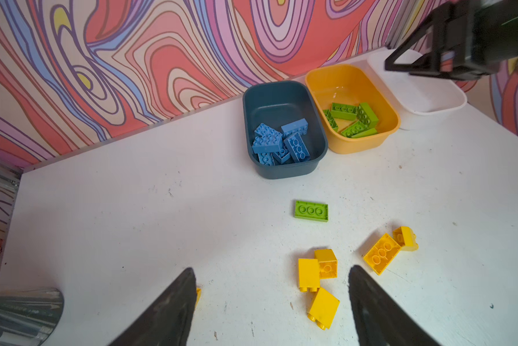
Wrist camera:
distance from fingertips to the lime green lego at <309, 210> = 11.7 inches
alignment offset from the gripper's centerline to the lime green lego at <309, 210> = 3.2 inches to the right and 5.9 inches down
